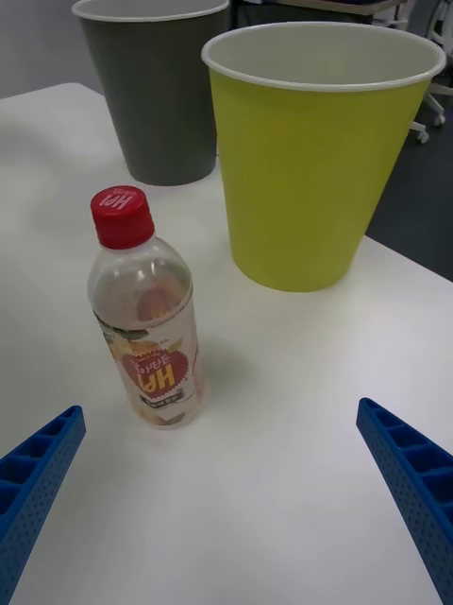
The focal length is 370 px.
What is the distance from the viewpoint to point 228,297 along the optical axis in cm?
44.2

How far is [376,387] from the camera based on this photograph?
35.6 centimetres

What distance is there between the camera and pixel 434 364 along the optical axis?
37.2 centimetres

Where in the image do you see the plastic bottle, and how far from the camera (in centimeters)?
[146, 311], 22.1 centimeters

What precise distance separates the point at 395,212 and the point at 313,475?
1.89 m

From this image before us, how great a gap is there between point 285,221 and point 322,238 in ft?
0.14

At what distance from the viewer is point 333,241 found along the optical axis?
38.8 centimetres

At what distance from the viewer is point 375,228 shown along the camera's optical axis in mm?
1752

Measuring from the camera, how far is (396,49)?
35.3 centimetres

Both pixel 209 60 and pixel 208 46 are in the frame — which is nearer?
pixel 209 60

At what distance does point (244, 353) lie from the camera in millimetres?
388

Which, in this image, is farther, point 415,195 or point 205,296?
point 415,195

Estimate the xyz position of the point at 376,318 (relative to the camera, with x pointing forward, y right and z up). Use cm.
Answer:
(41.5, 17.2, -1.4)

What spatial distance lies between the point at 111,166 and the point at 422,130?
2.51 meters

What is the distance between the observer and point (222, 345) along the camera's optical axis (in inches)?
15.52

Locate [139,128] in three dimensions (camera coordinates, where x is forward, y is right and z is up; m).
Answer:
(0.544, -0.123, 0.261)

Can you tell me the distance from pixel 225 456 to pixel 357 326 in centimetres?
20.1

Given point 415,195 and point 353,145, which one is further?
point 415,195
